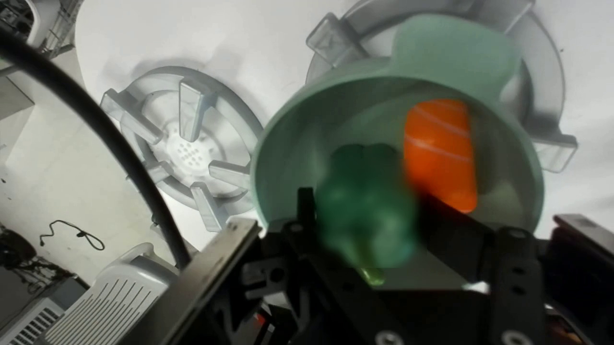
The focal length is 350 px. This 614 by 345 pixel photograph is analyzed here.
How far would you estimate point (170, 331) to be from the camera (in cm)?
7.9

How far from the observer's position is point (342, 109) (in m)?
0.172

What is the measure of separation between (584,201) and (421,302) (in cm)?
16.5

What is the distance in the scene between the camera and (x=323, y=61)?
0.628 ft

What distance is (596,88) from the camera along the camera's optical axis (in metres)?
0.164

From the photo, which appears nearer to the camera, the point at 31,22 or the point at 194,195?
the point at 194,195

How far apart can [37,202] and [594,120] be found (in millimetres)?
3031

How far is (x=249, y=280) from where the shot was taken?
113 millimetres

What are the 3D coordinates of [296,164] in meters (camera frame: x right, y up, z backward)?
(-0.005, 0.004, -0.179)

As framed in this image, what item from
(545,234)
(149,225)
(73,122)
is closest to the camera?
(545,234)

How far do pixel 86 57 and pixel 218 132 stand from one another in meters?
0.119

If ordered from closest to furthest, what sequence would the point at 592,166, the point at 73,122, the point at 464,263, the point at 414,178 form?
the point at 464,263, the point at 414,178, the point at 592,166, the point at 73,122

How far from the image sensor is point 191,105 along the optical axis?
0.227 m

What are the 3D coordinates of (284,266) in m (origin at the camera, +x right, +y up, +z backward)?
(-0.007, -0.031, -0.117)

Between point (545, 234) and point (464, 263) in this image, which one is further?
point (545, 234)

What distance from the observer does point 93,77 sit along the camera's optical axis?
0.277 metres

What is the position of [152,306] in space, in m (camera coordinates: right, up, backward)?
(-0.038, -0.033, -0.087)

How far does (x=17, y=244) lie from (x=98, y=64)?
11.788 ft

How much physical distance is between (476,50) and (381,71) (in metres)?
0.029

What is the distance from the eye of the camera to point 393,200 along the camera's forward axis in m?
0.148

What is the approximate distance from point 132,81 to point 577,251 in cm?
27.2

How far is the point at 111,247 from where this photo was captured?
2.438 metres
